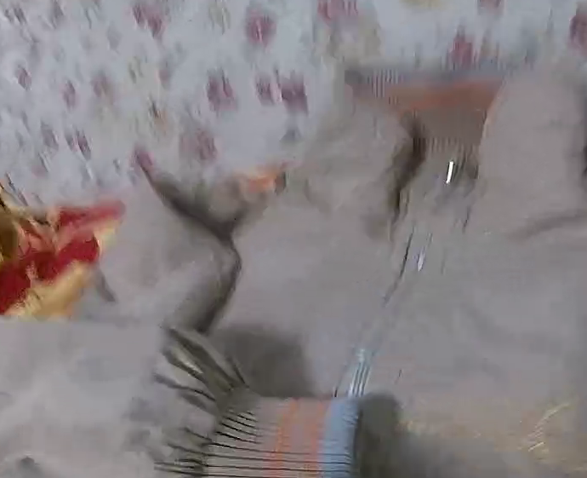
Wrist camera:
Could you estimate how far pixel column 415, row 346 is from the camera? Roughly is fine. Looks like 212 millimetres.
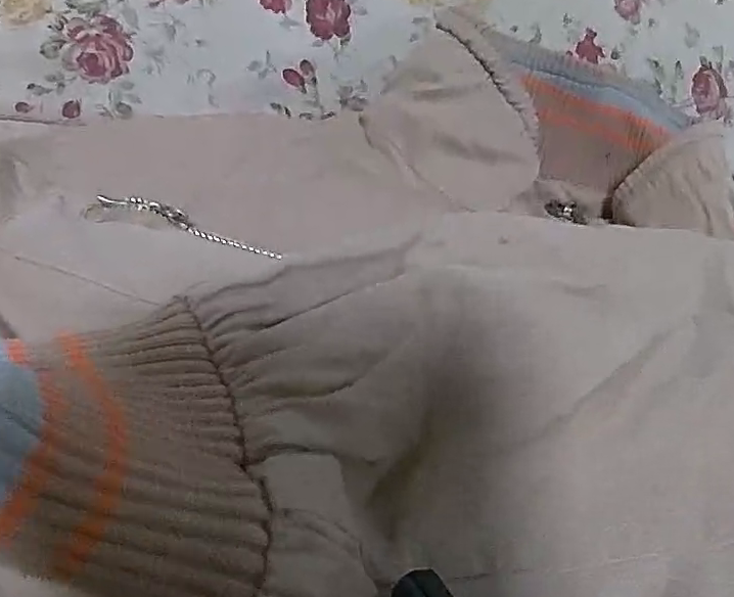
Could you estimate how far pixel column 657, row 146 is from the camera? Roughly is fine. Looks like 266 millimetres.
